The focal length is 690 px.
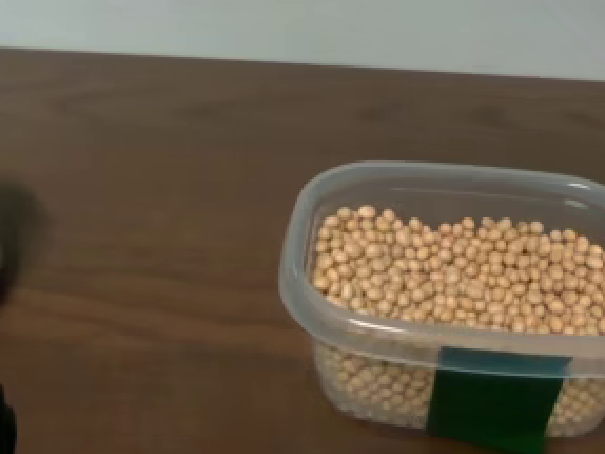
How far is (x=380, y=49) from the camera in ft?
1.965

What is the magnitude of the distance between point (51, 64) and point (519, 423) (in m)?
0.505

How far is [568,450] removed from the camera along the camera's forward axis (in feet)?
0.943

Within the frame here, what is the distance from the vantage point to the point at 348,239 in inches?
12.29

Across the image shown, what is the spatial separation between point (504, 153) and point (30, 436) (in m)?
0.352

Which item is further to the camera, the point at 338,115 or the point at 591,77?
the point at 591,77

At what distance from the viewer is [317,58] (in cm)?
60.8

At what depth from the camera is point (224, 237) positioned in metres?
0.404

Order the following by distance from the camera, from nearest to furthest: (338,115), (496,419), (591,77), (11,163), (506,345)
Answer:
(506,345) < (496,419) < (11,163) < (338,115) < (591,77)

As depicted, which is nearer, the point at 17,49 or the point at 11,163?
the point at 11,163

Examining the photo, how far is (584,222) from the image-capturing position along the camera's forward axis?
315 mm

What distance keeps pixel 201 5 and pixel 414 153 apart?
24.3 cm

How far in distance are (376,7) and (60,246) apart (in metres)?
0.336

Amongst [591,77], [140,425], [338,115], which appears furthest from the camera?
[591,77]

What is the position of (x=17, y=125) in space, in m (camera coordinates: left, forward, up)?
(0.210, 0.510, 0.076)

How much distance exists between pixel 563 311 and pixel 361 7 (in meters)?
0.378

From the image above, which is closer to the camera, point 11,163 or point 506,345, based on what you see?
point 506,345

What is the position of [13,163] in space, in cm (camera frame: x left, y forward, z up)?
(19.5, 46.8, 4.4)

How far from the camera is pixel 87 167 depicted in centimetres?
46.4

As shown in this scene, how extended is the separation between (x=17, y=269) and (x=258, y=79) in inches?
10.95

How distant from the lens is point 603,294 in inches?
11.10

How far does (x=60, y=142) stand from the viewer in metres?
0.493

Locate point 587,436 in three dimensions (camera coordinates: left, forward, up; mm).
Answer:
(-121, 293, -88)
